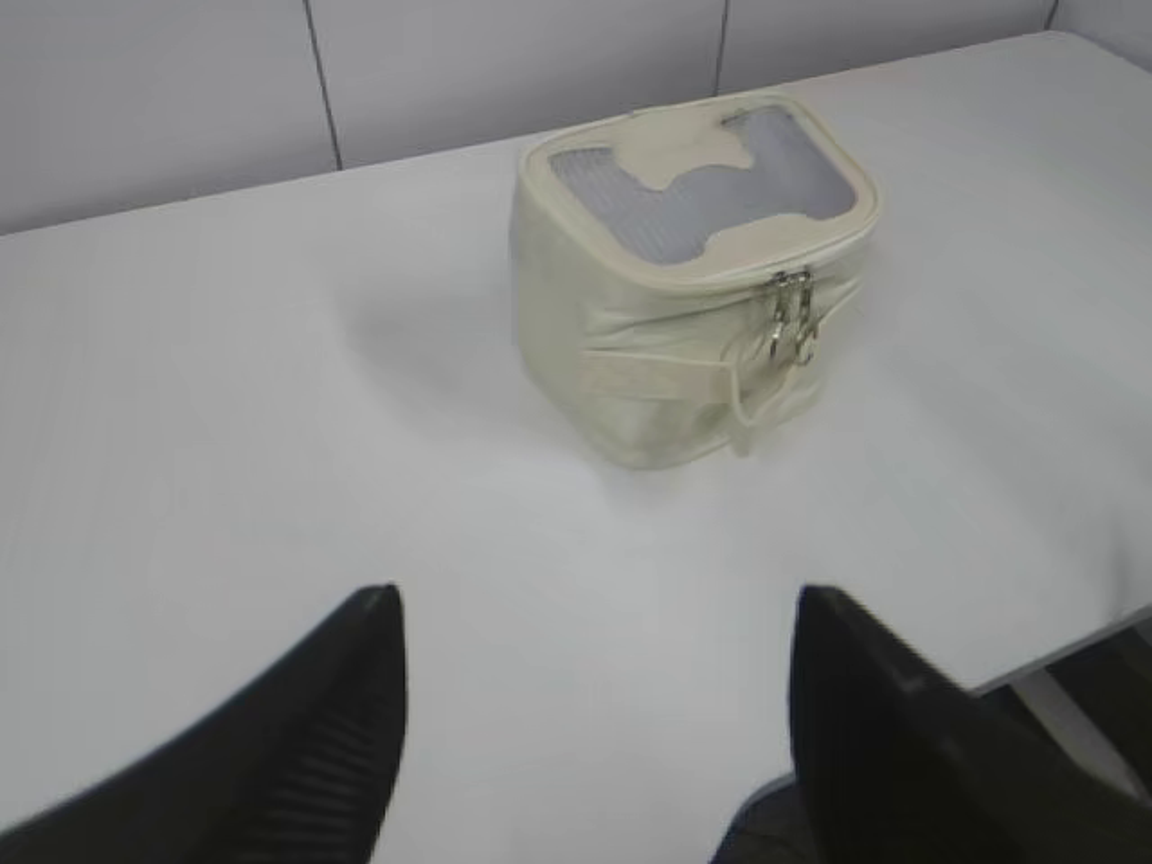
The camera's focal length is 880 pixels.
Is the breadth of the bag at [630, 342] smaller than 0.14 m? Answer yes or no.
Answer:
No
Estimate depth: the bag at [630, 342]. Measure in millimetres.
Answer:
430 mm
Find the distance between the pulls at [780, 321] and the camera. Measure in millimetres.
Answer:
444 mm
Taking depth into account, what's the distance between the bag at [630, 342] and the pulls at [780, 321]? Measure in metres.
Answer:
0.078 m
